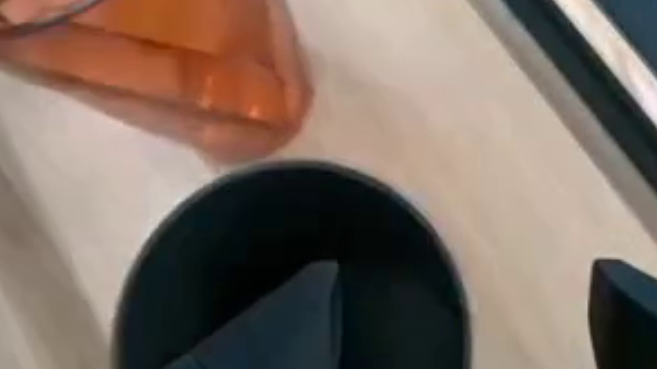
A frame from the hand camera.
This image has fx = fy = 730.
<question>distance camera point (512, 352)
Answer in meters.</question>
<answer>0.264 meters.</answer>
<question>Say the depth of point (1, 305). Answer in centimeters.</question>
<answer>47.5 centimeters.</answer>
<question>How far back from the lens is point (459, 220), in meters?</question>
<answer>0.280 meters.</answer>
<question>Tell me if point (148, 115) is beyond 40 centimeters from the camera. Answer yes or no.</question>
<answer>No.</answer>
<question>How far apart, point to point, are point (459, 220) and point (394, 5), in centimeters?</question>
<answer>9.6 centimeters.</answer>
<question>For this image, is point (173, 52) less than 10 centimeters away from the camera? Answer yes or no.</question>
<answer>No.</answer>
